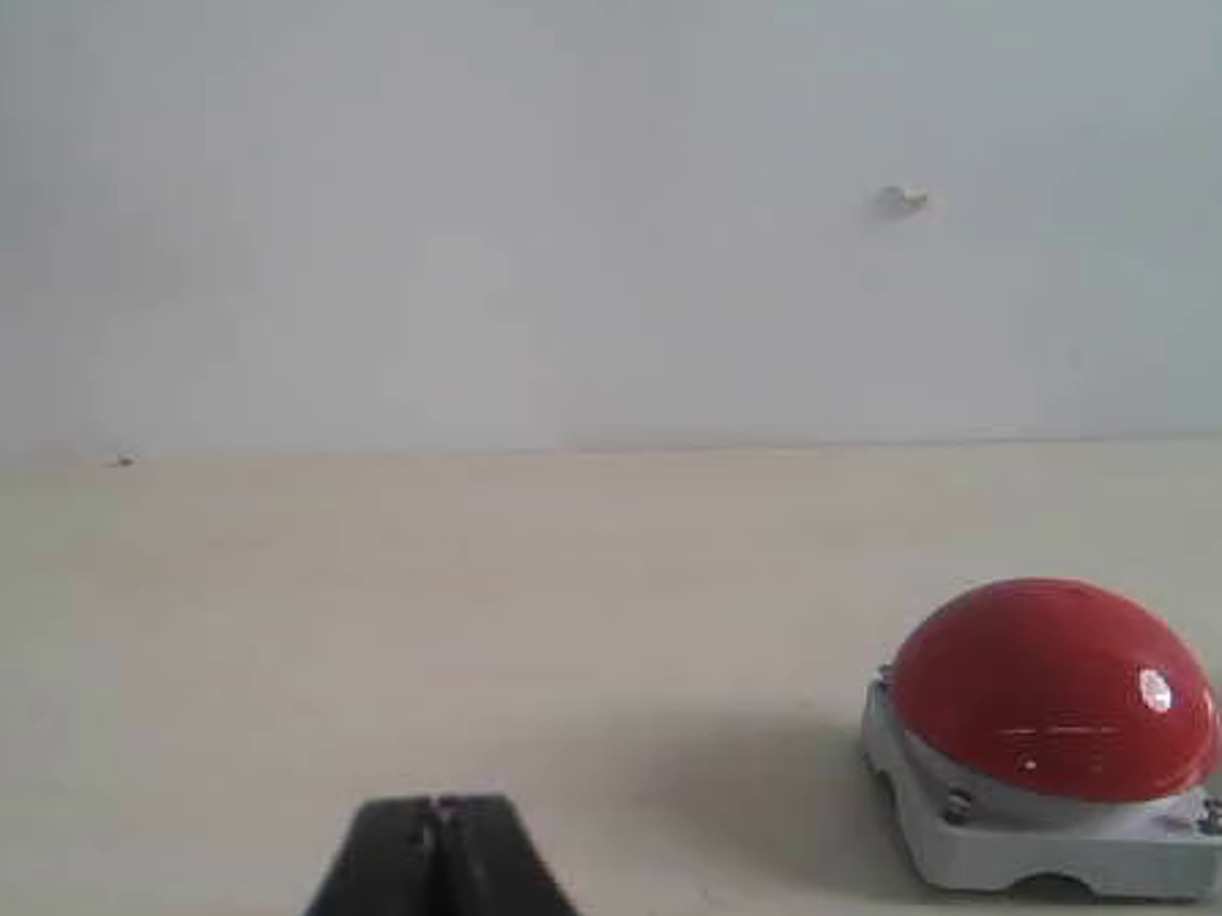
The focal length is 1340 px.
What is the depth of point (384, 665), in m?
0.531
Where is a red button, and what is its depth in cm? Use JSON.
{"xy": [1059, 695], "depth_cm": 38.5}
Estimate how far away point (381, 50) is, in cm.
60.4
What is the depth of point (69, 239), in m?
0.661
